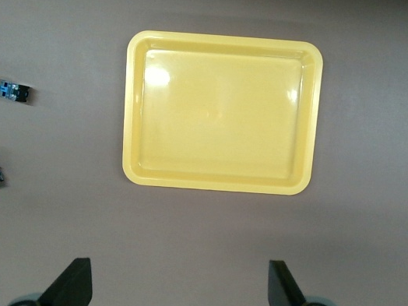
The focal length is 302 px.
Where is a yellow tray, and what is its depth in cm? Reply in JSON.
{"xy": [222, 112], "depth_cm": 54.9}
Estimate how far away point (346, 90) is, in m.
0.543
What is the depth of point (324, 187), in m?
0.562
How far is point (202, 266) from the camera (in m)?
0.580
